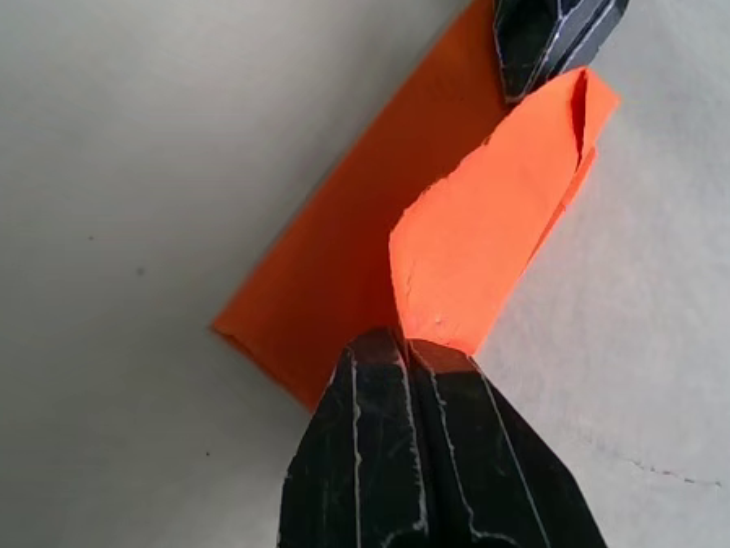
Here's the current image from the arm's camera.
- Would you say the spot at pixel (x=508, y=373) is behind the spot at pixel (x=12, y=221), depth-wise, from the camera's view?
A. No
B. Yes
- B
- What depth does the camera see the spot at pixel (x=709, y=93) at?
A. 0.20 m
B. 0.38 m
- A
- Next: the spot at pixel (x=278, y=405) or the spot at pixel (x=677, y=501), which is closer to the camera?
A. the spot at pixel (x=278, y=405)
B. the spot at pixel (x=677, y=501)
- A
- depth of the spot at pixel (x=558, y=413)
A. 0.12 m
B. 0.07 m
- A
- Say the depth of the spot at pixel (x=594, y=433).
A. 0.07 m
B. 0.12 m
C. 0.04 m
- B
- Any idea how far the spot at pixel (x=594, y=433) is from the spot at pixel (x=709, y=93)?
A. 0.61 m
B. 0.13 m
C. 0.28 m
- B
